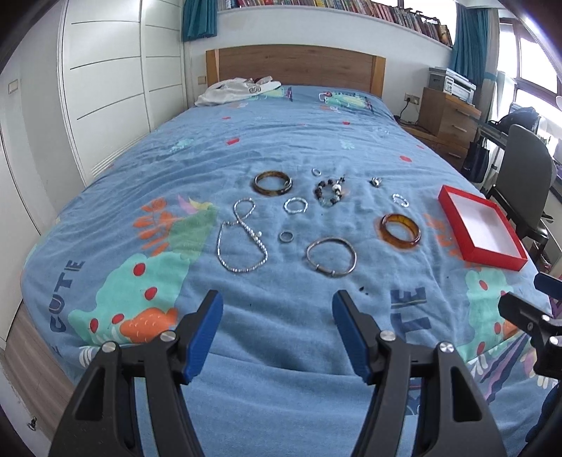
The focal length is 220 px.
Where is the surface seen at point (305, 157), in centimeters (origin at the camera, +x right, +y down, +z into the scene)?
(6.6, -19.2, 49.6)

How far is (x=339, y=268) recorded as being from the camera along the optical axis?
275 millimetres

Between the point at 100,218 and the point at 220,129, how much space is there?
1.696 ft

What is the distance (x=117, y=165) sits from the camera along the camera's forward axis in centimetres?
58.3

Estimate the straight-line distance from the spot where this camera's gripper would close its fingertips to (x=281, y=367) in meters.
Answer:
0.114

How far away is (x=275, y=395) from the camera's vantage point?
6.44 inches

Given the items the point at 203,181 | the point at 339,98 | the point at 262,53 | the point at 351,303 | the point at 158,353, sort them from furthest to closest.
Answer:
the point at 262,53 → the point at 339,98 → the point at 203,181 → the point at 351,303 → the point at 158,353

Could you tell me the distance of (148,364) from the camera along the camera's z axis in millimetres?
55

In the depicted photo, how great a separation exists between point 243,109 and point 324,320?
3.712ft

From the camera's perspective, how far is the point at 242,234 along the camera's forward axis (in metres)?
0.319

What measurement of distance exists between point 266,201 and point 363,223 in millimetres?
170

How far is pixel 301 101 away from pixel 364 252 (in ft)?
4.268

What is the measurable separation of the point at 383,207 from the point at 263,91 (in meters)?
1.329

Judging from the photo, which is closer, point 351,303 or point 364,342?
point 364,342

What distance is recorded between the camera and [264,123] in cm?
76.4

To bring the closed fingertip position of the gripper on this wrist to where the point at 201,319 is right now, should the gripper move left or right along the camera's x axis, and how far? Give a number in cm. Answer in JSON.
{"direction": "left", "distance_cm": 3.4}

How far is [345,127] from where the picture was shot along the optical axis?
77.1 cm

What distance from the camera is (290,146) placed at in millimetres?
554

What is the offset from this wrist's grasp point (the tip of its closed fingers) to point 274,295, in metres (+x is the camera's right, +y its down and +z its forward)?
(-0.005, 0.033, 0.115)

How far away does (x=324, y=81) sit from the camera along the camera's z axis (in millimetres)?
1450

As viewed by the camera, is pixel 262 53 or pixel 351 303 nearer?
pixel 351 303

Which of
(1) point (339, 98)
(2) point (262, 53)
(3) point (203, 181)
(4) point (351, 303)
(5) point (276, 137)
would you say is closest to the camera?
(4) point (351, 303)

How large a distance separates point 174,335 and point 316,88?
66.55 inches

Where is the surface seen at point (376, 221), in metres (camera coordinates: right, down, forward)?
(0.163, -0.025, 0.333)

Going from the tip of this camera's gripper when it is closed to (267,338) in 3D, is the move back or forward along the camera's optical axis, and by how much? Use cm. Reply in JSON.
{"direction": "forward", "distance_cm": 7.5}

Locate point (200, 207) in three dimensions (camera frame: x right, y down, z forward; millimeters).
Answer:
(-136, -52, 359)

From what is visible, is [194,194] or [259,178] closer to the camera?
[194,194]
